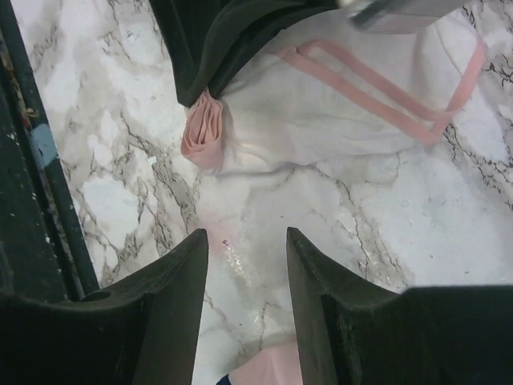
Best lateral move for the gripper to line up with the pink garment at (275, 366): right.
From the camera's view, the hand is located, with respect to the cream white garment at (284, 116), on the left.
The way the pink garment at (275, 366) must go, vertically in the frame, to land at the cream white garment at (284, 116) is up.
